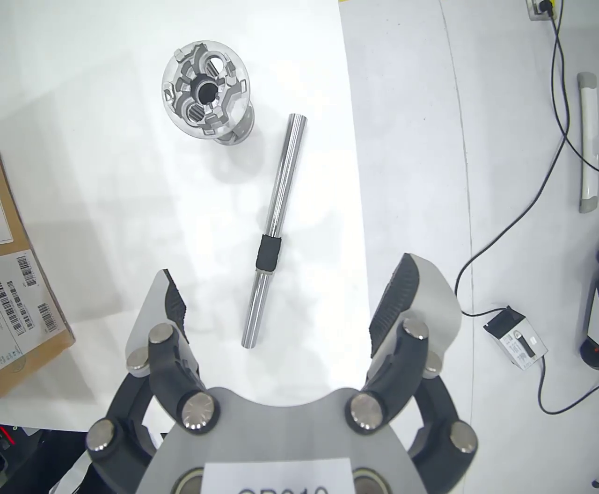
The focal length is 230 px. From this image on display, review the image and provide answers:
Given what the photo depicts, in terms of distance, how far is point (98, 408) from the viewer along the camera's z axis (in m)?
0.273

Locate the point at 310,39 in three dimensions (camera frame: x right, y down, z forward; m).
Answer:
(0.009, -0.162, 0.183)

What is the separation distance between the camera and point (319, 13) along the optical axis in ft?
0.588

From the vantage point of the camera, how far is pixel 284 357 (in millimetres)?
251

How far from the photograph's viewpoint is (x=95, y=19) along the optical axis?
0.178m

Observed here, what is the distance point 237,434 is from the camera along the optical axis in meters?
0.054

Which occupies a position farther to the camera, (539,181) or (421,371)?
(539,181)

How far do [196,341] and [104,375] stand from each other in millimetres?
140

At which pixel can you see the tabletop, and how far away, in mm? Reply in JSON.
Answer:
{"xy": [117, 211], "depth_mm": 216}

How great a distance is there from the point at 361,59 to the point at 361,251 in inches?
28.19

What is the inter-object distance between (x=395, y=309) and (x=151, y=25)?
0.282 m

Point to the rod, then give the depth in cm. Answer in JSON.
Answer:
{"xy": [281, 196], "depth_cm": 20.7}

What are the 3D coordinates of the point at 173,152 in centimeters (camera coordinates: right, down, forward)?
(-11.4, -7.5, 20.3)

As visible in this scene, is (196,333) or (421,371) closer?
(421,371)

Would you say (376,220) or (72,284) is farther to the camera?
(376,220)

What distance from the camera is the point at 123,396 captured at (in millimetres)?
67

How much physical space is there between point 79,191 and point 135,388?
0.236m

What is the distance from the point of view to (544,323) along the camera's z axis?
80.2cm

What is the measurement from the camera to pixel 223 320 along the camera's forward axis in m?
0.241
